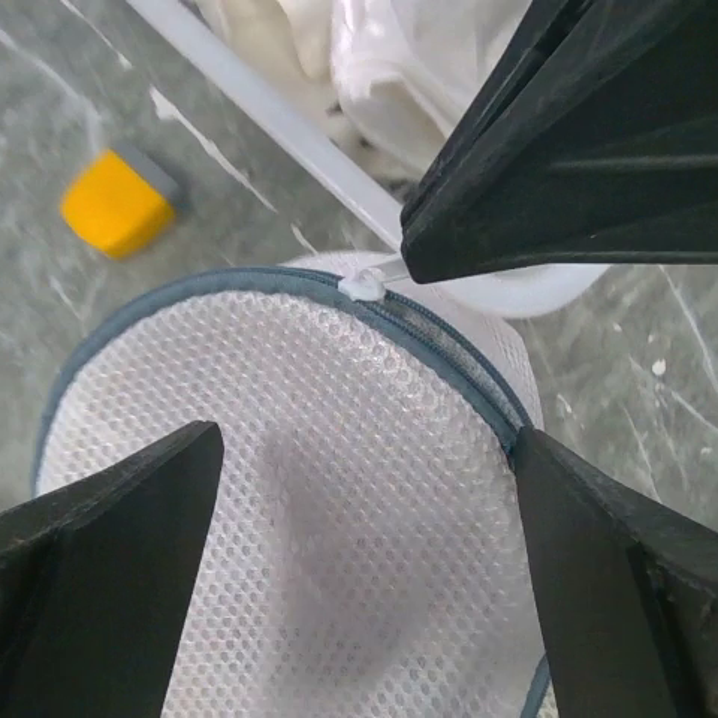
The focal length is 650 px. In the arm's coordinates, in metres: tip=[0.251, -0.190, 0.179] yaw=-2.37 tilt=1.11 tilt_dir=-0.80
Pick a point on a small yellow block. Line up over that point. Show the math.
Small yellow block: at (115, 205)
Spot straight below the gripper: (366, 439)
Offset right in the picture ~ -0.132 m
Offset up in the picture ~ 0.128 m
Picture right, in the arm's axes = (cos(yaw), sin(yaw)) = (cos(-2.37), sin(-2.37)) = (-0.717, -0.697)
Picture up, in the arm's axes = (-sin(yaw), cos(yaw)) = (0.697, -0.717)
Move = offset right * picture right + offset up * picture up = -0.132 * (-0.717, -0.697) + 0.128 * (0.697, -0.717) = (0.184, 0.000) m
New position = tip + move = (0.251, -0.190) + (0.184, 0.000) = (0.435, -0.190) m
Distance to move = sqrt(0.184**2 + 0.000**2) = 0.184 m
Lined up already (within 0.02 m)? 0.184 >= 0.02, so no
